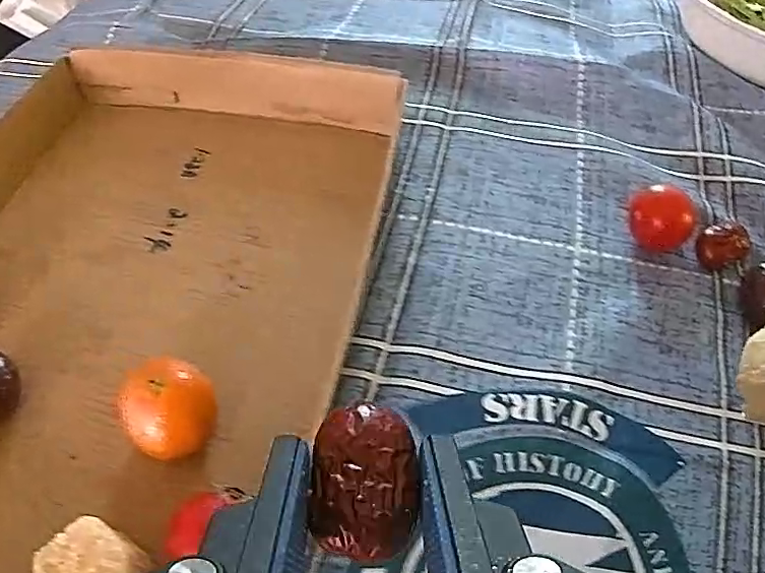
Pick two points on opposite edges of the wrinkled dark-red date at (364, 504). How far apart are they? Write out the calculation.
Actual size ≈ 3.1 cm
Opposite edges: (361, 562), (370, 403)
Size in pixels = √((370 − 361)² + (562 − 403)²) = 159 px
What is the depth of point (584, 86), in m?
0.336
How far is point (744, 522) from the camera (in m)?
0.189
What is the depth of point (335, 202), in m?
0.288
